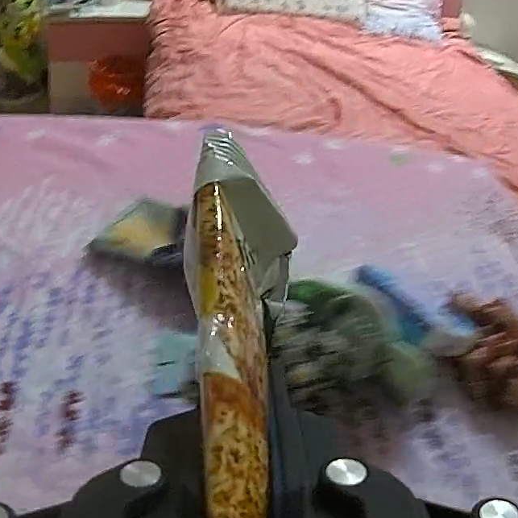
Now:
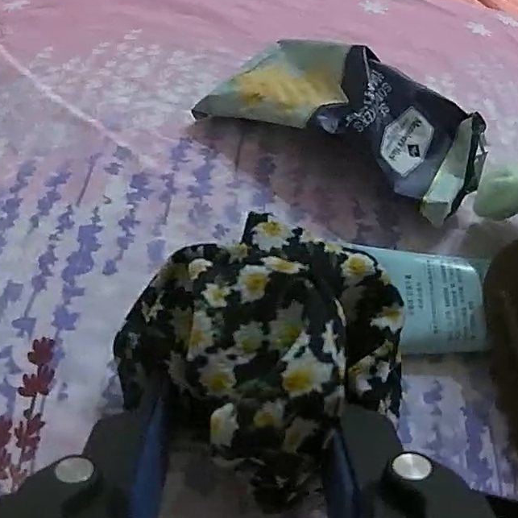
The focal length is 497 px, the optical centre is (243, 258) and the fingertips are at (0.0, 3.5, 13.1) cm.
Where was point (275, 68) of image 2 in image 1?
[135, 220]
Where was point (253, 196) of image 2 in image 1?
[120, 302]
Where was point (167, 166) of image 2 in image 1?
[71, 284]
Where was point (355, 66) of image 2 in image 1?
[181, 221]
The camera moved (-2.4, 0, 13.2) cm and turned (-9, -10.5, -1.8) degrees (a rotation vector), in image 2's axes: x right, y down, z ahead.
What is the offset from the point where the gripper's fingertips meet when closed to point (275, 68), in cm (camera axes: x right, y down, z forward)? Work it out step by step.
Match in image 1: (135, 220)
Lens distortion: too large to triangulate
Depth by eye ≈ 20.0 cm
Right of the camera ≈ 1.4 cm
Down from the camera ≈ -8.1 cm
From the fingertips = (right, down, depth) - fingertips = (1.4, -8.1, 20.0) - (0.0, 3.5, 13.1) = (1.4, -11.6, 6.9) cm
Between the fingers? no
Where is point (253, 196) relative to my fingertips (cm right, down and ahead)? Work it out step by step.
Match in image 1: (120, 302)
Lens distortion: too large to triangulate
Depth by eye ≈ 17.7 cm
Right of the camera = (x - centre x) · depth / focal length = (253 - 243) · 17.7 / 497 = 0.4 cm
Down from the camera = (y - centre y) · depth / focal length = (196 - 258) · 17.7 / 497 = -2.2 cm
From the fingertips = (right, down, depth) - fingertips = (0.4, -2.2, 17.7) - (0.0, 3.5, 13.1) = (0.4, -5.7, 4.6) cm
Between the fingers? no
